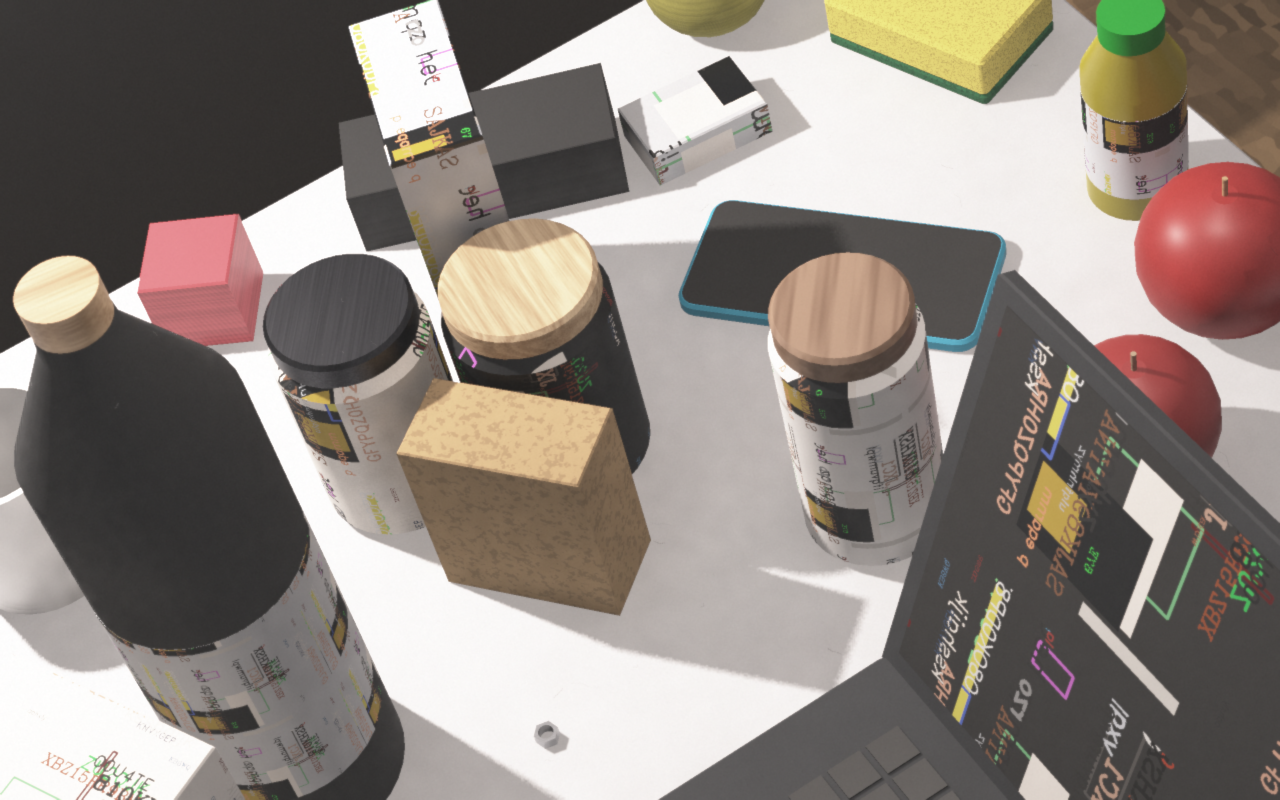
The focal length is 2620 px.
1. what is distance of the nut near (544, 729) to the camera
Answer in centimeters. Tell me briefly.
Roughly 111.4 cm.
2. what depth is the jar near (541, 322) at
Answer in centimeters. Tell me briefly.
About 109.8 cm.
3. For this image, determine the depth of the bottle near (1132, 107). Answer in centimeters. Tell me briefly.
That's 117.7 cm.
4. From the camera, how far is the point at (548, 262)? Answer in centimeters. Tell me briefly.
I'd estimate 111.8 cm.
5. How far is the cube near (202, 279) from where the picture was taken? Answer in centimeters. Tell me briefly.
Roughly 125.5 cm.
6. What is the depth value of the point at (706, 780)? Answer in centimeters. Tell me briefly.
I'd estimate 107.3 cm.
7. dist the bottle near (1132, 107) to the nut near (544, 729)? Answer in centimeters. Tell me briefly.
Straight line: 38.2 cm.
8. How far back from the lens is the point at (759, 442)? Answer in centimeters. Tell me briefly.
Roughly 119.2 cm from the viewpoint.
